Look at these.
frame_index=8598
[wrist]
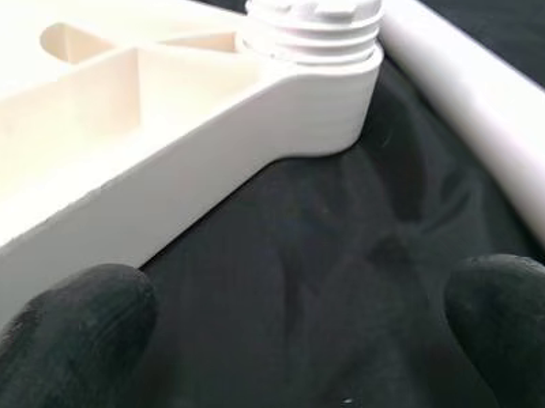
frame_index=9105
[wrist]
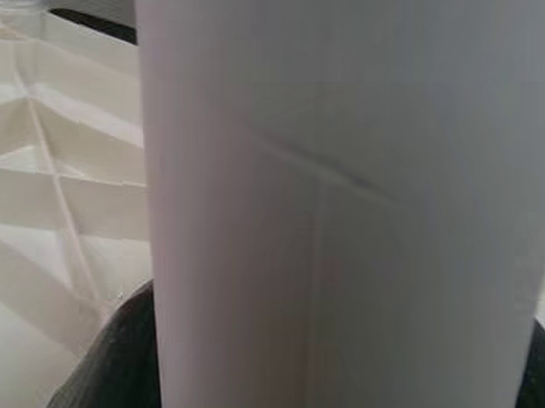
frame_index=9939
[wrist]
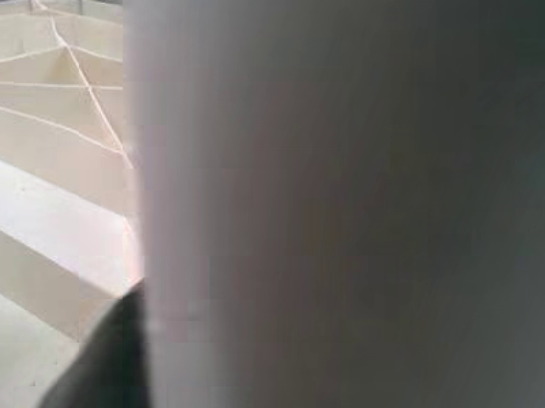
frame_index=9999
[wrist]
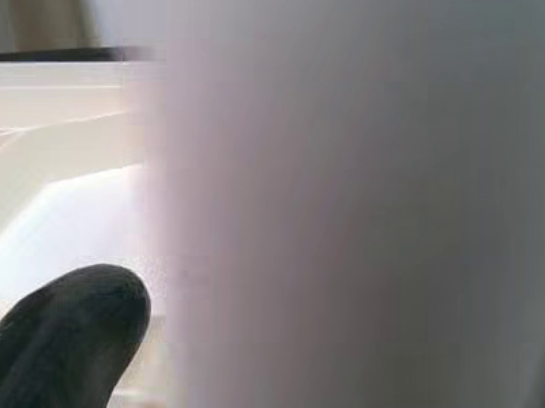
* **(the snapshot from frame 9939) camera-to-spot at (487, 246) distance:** 0.05 meters
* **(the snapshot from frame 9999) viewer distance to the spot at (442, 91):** 0.05 meters
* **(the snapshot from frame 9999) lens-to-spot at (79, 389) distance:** 0.07 meters
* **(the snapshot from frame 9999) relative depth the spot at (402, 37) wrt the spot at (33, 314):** -0.03 meters
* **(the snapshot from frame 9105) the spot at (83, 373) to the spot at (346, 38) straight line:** 0.05 meters
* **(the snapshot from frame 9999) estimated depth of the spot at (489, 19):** 0.04 meters
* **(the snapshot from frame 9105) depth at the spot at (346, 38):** 0.05 meters
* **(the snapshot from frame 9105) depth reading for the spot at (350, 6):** 0.05 meters
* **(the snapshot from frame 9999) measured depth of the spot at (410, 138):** 0.05 meters
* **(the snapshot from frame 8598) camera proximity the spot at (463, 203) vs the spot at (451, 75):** the spot at (463, 203)
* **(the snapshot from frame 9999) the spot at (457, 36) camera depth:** 0.04 meters
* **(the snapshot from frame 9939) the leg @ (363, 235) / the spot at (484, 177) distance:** 0.01 meters
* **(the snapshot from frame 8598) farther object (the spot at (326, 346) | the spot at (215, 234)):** the spot at (215, 234)
